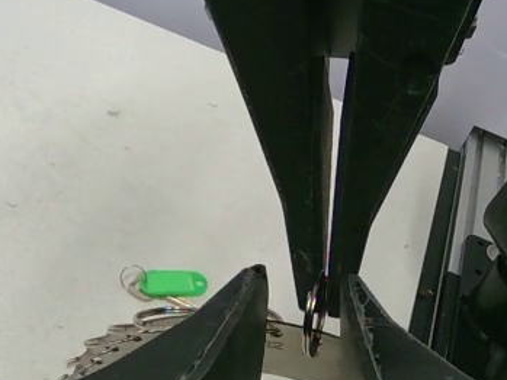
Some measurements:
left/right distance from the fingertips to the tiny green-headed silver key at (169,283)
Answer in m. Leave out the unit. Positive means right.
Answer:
-0.104
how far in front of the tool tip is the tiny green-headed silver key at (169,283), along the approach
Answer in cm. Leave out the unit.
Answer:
13.9
